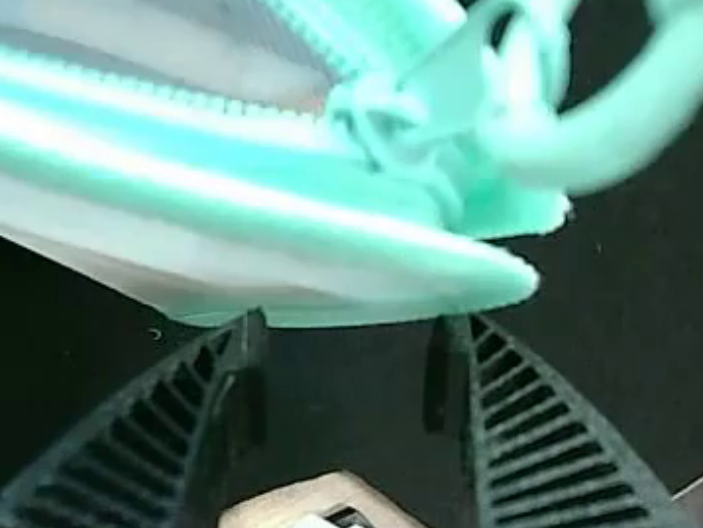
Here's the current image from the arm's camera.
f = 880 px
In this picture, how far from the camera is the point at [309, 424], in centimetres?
roughly 32.6 centimetres
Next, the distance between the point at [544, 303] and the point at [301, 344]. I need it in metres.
roughly 0.100 metres
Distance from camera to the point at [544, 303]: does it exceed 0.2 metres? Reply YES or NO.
YES
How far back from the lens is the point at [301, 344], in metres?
roughly 0.340 metres
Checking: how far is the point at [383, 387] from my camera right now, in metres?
roughly 0.332 metres
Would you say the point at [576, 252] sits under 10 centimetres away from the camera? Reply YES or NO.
NO
